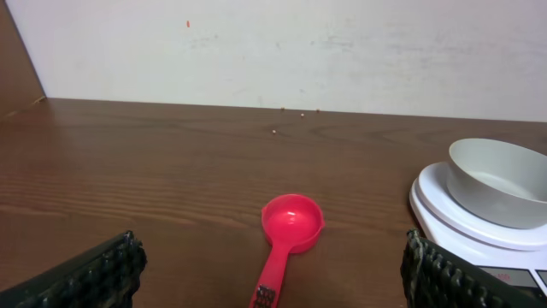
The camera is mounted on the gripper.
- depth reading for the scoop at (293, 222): 31 centimeters.
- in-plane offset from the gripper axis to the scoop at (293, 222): 2 centimeters right, then 14 centimeters down.
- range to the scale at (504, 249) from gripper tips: 29 centimeters.
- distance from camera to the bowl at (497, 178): 34 centimeters.
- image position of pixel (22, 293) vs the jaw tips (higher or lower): Lower.
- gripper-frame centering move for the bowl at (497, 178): 27 centimeters right, then 10 centimeters down.
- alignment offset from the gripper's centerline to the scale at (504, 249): 23 centimeters right, then 13 centimeters down.
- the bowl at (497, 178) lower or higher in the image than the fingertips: Higher.
